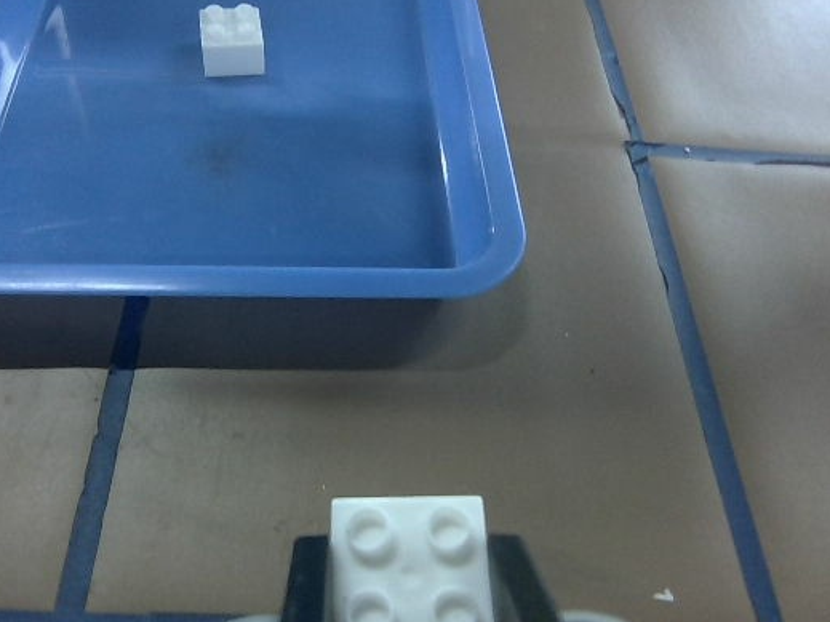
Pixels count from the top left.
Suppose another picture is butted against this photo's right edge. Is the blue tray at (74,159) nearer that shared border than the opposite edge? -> no
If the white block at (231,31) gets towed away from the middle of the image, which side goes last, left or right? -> right
